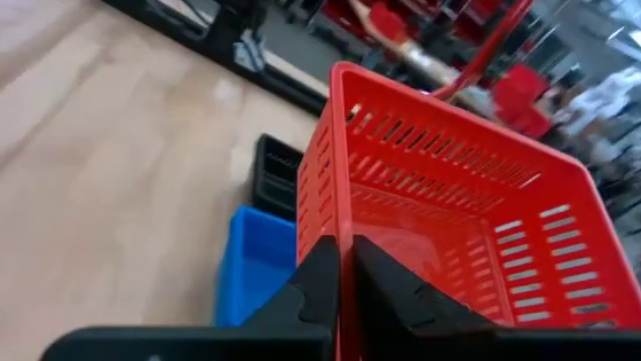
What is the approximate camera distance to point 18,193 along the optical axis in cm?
28.2

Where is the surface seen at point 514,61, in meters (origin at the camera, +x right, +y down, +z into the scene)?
(1.950, -1.199, 3.819)

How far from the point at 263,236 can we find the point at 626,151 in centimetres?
499.1

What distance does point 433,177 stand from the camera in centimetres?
19.6

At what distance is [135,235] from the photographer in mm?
318

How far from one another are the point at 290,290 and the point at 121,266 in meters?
0.274

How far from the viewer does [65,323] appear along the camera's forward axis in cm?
24.1

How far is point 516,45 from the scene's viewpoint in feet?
12.290

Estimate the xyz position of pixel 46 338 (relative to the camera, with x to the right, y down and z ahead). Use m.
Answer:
(-0.177, 0.102, 0.230)

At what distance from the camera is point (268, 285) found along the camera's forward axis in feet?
1.183

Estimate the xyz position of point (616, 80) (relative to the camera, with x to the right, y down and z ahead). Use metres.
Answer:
(2.238, -0.754, 2.893)

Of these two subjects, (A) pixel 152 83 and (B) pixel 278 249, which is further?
(A) pixel 152 83

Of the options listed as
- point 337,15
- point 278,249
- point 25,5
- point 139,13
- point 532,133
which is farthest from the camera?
point 337,15

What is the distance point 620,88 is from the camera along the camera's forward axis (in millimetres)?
2875

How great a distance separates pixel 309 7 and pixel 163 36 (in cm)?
335.4

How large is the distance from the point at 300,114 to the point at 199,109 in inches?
8.60

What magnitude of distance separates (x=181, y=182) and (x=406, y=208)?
0.902 ft

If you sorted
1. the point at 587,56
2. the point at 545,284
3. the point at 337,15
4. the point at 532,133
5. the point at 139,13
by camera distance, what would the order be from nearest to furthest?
the point at 545,284
the point at 139,13
the point at 532,133
the point at 337,15
the point at 587,56

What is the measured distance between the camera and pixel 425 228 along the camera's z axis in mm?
196

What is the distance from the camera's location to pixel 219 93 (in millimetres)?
563

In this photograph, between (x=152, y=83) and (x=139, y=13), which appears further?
(x=139, y=13)

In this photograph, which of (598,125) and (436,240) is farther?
(598,125)

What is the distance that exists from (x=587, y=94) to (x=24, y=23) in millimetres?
3594
